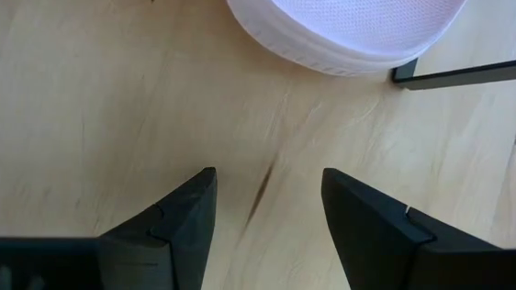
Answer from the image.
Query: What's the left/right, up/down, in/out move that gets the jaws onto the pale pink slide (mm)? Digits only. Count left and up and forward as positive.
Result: -25, +57, +0
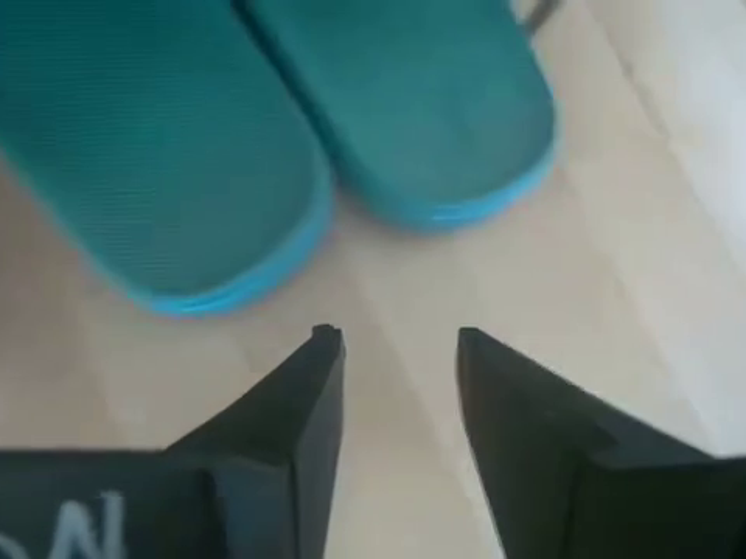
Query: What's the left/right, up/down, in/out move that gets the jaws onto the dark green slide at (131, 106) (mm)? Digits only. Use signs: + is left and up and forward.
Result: +82, +52, +71
